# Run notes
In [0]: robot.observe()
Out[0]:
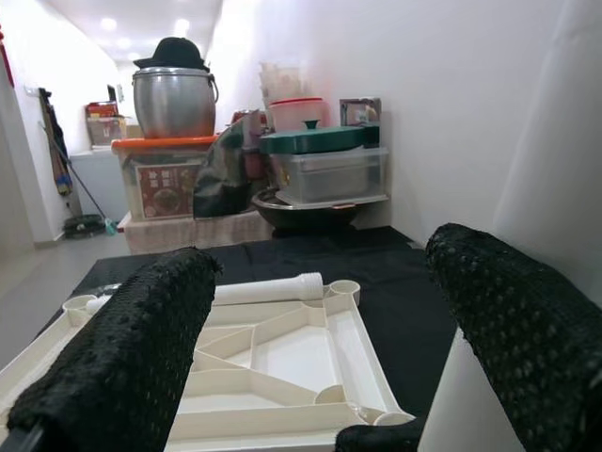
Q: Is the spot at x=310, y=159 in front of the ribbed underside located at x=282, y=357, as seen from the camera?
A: No
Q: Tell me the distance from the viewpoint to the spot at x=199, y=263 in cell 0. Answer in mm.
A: About 93 mm from the camera.
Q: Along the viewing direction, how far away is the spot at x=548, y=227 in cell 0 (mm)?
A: Estimated at 87 mm.
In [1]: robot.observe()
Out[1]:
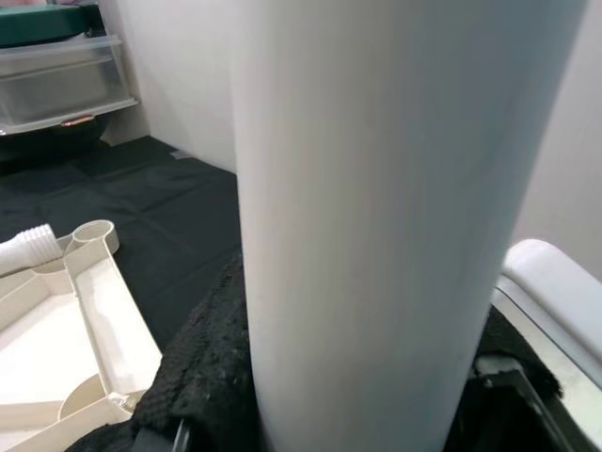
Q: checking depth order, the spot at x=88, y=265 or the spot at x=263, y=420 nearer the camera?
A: The spot at x=263, y=420 is nearer the lens.
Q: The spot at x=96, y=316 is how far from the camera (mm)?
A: That's 405 mm.
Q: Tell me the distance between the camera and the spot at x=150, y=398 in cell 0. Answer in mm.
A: It's roughly 65 mm from the lens.
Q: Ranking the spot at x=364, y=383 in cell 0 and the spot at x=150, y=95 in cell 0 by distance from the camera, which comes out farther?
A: The more distant is the spot at x=150, y=95 in cell 0.
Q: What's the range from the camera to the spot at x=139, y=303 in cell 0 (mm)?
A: 70 mm, roughly.
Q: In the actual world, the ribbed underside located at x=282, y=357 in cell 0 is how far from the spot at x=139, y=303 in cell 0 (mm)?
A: ~454 mm
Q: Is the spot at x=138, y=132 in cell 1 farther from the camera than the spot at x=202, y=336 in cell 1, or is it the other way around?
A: The more distant is the spot at x=138, y=132 in cell 1.
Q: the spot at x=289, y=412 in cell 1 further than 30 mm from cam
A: Yes
